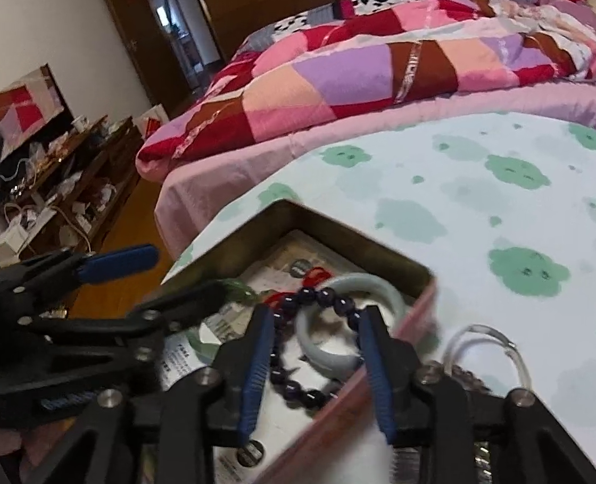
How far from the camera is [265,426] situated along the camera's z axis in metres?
0.178

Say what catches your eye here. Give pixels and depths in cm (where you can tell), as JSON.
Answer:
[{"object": "pale bangle", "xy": [351, 286]}, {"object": "cloud-print tablecloth", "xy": [561, 242], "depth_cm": 19.7}, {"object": "clear bangle", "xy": [486, 348]}, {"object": "bead bracelet", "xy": [300, 348]}]

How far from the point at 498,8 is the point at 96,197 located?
235.7 centimetres

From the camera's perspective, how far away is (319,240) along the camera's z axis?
0.270 meters

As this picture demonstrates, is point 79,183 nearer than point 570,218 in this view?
No

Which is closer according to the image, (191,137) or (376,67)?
(376,67)

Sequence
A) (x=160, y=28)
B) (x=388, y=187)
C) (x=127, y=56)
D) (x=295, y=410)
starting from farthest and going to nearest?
1. (x=160, y=28)
2. (x=127, y=56)
3. (x=388, y=187)
4. (x=295, y=410)

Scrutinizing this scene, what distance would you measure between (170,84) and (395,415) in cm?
405.0

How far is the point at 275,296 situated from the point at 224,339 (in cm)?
5.1

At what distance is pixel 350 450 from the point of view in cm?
15.8

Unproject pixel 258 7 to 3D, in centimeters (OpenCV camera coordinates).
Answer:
(-39.9, -223.3, 250.8)

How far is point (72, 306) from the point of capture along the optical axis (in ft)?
4.336

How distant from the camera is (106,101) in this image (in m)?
2.280

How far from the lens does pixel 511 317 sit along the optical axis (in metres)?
0.180

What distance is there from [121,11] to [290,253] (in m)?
3.644

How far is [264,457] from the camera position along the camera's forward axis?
16.2 centimetres

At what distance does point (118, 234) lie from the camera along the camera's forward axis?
1.651 meters

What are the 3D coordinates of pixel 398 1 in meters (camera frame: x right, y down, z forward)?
(0.608, -1.487, 1.545)
